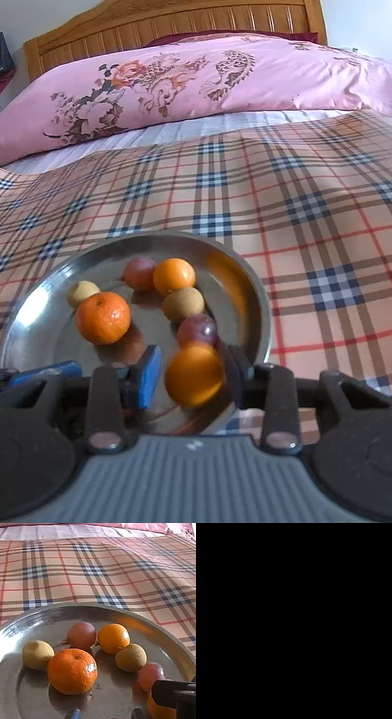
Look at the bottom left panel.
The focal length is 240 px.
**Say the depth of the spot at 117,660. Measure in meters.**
About 0.228 meters from the camera.

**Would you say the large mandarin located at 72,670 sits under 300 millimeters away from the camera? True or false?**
true

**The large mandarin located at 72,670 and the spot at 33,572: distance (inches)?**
About 9.4 inches apart.

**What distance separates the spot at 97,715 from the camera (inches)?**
Approximately 7.5 inches.

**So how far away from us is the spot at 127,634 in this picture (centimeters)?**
24.4 centimeters.

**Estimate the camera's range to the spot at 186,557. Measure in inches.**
It's about 19.9 inches away.

